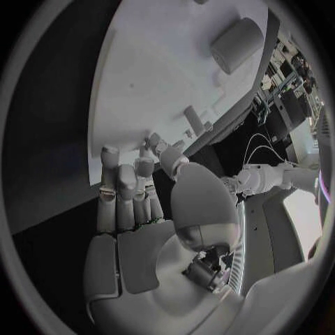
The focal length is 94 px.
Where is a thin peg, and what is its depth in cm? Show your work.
Position in the image: (192, 116)
Endpoints: (186, 107), (201, 133)
Size in pixels = sqrt((201 - 186)^2 + (133 - 107)^2) = 30 px
True size ≈ 3.8 cm
Depth = focal length * true size / size in pixels = 94 * 3.8 / 30 = 11.9 cm
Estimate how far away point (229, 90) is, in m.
0.160
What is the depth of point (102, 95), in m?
0.052
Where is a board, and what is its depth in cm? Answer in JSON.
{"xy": [153, 70], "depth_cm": 6.0}
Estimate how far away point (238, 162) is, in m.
2.706
